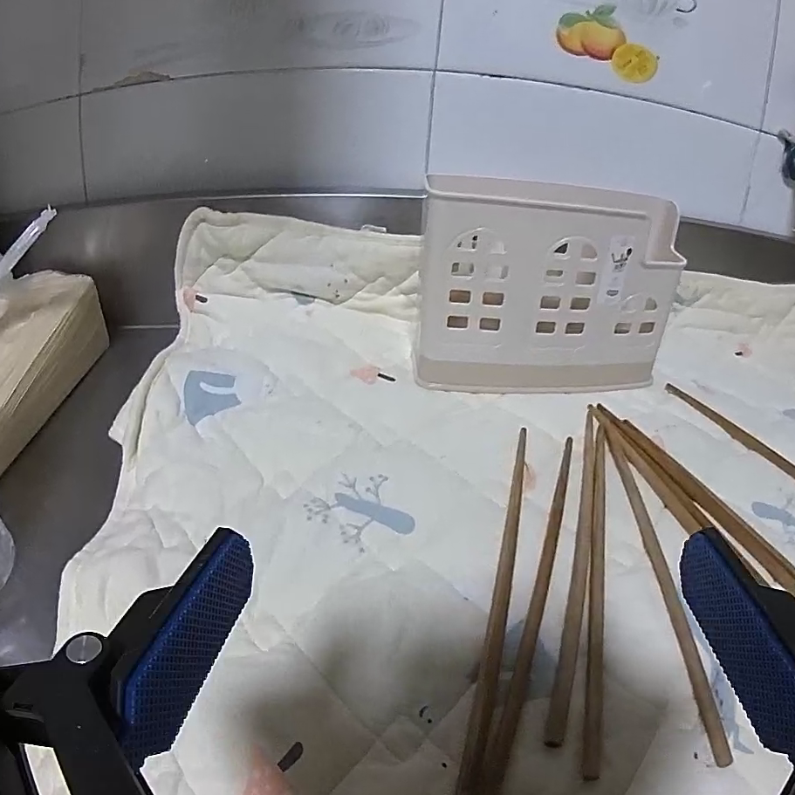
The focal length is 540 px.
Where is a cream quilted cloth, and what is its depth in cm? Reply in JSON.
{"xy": [324, 448], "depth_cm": 31.6}
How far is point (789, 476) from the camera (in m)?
0.331
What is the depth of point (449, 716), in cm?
18.4
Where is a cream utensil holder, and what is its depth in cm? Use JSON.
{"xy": [546, 286], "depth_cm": 35.2}
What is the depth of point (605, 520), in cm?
28.6
